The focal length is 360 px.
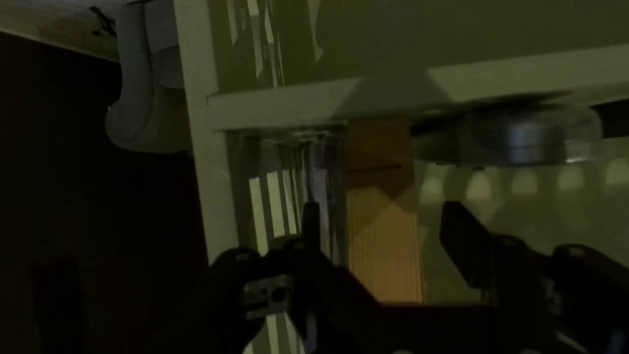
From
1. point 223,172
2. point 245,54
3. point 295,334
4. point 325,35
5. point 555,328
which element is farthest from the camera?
point 325,35

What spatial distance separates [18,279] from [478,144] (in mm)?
1894

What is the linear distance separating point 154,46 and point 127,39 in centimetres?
10.5

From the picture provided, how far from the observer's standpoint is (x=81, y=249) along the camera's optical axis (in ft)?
5.49

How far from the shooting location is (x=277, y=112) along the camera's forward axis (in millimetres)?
127

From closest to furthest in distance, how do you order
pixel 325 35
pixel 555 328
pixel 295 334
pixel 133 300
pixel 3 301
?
pixel 555 328
pixel 295 334
pixel 325 35
pixel 3 301
pixel 133 300

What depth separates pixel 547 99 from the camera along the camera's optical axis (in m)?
0.14

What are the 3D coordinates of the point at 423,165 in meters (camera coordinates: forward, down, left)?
(0.345, -0.013, -0.102)

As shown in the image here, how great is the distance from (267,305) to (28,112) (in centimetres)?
193.5

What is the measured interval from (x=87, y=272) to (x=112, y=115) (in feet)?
2.45

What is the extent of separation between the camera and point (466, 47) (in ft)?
1.06

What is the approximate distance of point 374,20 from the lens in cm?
32.8

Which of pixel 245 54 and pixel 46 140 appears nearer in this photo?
pixel 245 54

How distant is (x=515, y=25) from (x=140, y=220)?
6.404 feet

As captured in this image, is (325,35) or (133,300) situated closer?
(325,35)

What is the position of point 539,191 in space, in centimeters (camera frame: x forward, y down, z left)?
(34.7, 1.2, -21.4)

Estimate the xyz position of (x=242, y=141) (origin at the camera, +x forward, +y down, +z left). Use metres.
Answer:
(0.150, -0.016, 0.031)

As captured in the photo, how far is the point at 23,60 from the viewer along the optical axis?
157.8cm

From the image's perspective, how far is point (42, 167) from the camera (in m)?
1.58

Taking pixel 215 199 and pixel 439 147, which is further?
pixel 439 147

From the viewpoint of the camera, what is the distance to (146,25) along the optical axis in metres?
1.43

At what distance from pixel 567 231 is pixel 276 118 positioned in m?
0.35

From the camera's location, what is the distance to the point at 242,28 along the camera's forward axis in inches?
6.86
